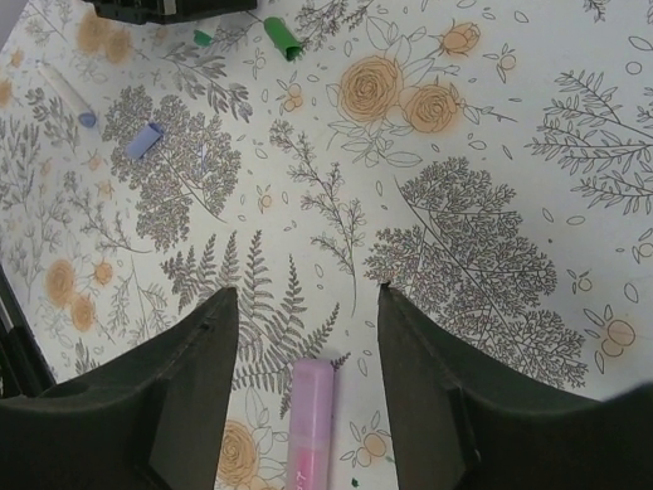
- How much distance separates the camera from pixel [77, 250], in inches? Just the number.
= 15.8
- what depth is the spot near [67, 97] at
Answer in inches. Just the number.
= 16.1
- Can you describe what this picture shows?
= Two dark gripper fingers reach over a pale surface printed with flowers and leaves, where a pink-lilac pen-like object, a thin whitish one and small green and blue pieces lie scattered.
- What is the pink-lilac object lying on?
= It is lying on a pale surface patterned with flowers and leaves.
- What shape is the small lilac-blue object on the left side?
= It is a short cylinder.
